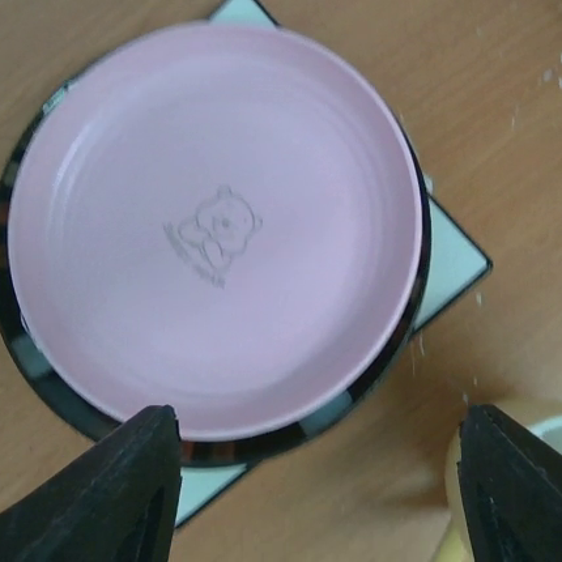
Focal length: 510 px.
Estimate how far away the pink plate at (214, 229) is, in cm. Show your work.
True size ≈ 19.9 cm
Edge pixels: (18, 173), (412, 284)
Apparent size = √((412 − 18)² + (284 − 173)²) = 409 px
Depth = focal length × true size / apparent size = 510 × 19.9 / 409 = 24.8 cm
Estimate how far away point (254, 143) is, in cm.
26.5
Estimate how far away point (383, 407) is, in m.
0.279
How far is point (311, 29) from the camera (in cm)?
31.6
